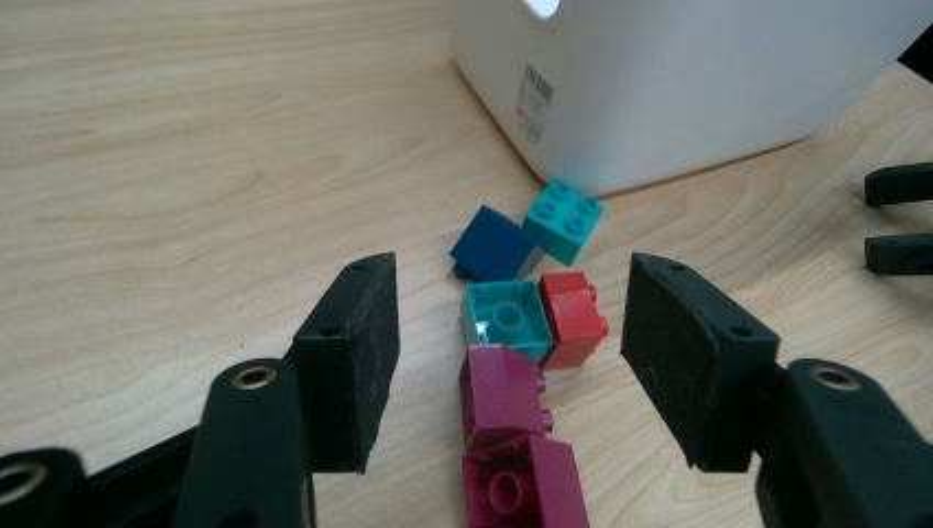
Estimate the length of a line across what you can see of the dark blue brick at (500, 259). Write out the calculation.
Actual size ≈ 3.3 cm
Edges: (464, 234), (522, 274)
Apparent size = √((522 - 464)² + (274 - 234)²) = 70 px
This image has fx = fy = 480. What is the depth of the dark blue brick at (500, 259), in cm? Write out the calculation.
Depth = focal length × actual size / apparent size = 480 × 3.3 / 70 = 22.6 cm
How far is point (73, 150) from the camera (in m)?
0.245
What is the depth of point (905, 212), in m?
0.310
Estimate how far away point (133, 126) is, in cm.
26.1
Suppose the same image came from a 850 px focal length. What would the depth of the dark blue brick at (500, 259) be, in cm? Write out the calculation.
Depth = focal length × actual size / apparent size = 850 × 3.3 / 70 = 40.1 cm
